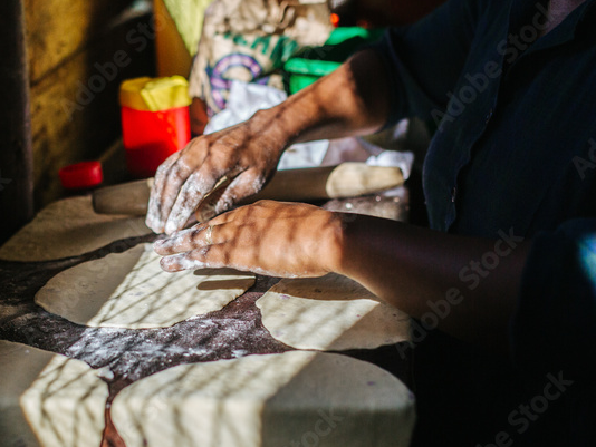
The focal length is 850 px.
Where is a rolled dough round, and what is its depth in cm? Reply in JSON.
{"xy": [268, 434], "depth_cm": 71.3}
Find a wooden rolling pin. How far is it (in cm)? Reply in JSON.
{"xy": [274, 190], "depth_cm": 109.8}
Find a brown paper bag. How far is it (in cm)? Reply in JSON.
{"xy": [261, 20], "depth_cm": 137.4}
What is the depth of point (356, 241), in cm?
76.5
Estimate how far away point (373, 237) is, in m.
0.758
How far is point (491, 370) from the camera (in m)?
0.845
